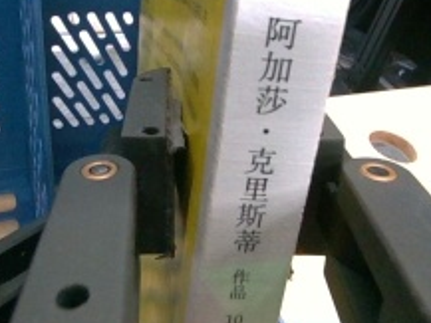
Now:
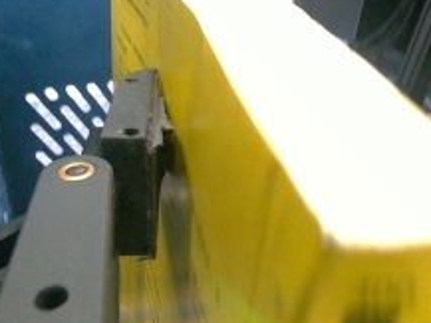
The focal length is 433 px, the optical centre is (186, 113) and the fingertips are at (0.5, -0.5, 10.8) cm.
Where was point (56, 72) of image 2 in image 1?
out of view
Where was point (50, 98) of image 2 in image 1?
[72, 22]
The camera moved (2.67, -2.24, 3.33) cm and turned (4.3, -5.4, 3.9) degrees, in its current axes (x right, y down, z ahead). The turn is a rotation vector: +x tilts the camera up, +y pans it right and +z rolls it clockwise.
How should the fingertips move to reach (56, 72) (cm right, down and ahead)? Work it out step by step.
Match in image 1: out of view, so can't triangulate
Depth by eye ≈ 22.0 cm
Right of the camera = (x − centre x) × depth ÷ focal length = (56 − 186) × 22.0 ÷ 433 = -6.6 cm
Down from the camera = (y − centre y) × depth ÷ focal length = (72 − 113) × 22.0 ÷ 433 = -2.1 cm
Offset = (right, down, depth) − fingertips = (-6.6, -2.1, 22.0) − (0.5, -0.5, 10.8) = (-7.1, -1.6, 11.2) cm
Between the fingers? no
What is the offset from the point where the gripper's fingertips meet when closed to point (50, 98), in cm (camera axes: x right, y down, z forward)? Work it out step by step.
Match in image 1: (72, 22)
Lens distortion: small
Without the rotation = (72, 22) rotated by (-4.3, 5.4, -3.9) degrees = (111, 63)
Disparity in x = 111 − 50 = 61 px
Pixels from centre = 111 − 186 = -75 px
Depth = (focal length × move right − pixels from centre × move ahead) ÷ disparity = (433 × 2.67 − (-75) × 3.33) ÷ 61 = (1156.11 − (-249.75)) ÷ 61 = 1405.86 ÷ 61 = 23.0 cm
Right of the camera = (x − centre x) × depth ÷ focal length = (50 − 186) × 23.0 ÷ 433 = -7.2 cm
Down from the camera = (y − centre y) × depth ÷ focal length = (98 − 113) × 23.0 ÷ 433 = -0.8 cm
Offset = (right, down, depth) − fingertips = (-7.2, -0.8, 23.0) − (0.5, -0.5, 10.8) = (-7.7, -0.3, 12.2) cm
Between the fingers? no
